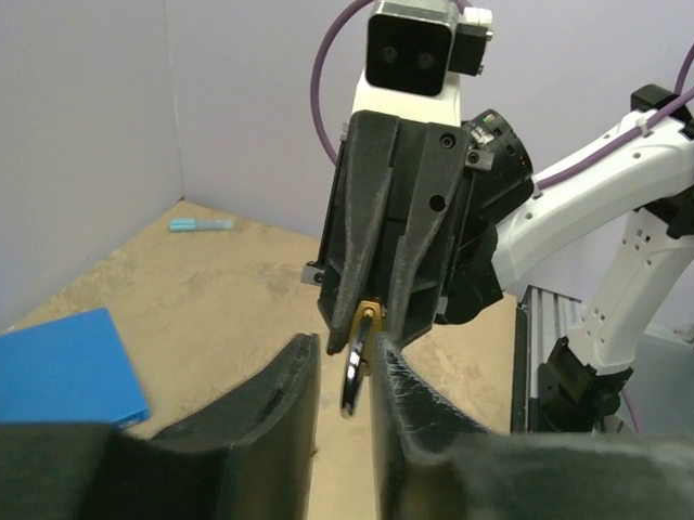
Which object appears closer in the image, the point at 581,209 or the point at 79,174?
the point at 581,209

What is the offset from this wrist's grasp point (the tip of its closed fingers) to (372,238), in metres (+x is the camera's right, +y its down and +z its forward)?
(0.012, -0.035, 0.048)

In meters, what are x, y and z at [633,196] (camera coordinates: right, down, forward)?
(0.226, -0.050, 0.355)

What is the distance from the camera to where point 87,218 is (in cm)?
76.6

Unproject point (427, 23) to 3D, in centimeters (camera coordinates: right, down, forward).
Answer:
(3.8, -11.0, 21.6)

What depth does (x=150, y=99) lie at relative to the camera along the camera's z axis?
836 mm

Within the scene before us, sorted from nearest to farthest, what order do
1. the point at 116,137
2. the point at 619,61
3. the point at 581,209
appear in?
the point at 581,209 → the point at 619,61 → the point at 116,137

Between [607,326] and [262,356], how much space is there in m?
0.449

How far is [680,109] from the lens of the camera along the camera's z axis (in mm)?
369

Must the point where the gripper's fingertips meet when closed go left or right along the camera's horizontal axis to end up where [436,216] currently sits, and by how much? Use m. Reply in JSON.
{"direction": "right", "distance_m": 0.041}

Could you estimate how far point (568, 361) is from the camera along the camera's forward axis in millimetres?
554

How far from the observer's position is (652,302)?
1.513ft

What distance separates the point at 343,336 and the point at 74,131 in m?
0.695

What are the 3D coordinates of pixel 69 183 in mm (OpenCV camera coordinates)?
(-417, -115, 717)

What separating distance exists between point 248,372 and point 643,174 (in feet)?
1.720

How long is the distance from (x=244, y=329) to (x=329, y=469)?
258 millimetres

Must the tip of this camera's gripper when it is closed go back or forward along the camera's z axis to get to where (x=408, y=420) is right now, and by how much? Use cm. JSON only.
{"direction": "back", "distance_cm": 7.1}

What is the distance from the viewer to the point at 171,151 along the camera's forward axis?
3.059ft

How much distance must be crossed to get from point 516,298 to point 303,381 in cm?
83.9

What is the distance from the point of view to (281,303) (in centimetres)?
77.1

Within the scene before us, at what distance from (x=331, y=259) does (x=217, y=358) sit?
1.632 feet

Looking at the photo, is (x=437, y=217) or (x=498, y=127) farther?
(x=498, y=127)

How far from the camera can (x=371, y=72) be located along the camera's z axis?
0.242 m

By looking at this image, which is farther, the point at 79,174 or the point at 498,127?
the point at 79,174

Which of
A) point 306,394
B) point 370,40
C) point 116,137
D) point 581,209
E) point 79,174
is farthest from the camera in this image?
point 116,137

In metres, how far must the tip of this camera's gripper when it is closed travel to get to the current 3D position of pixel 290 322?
0.602

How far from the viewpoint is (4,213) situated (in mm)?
628
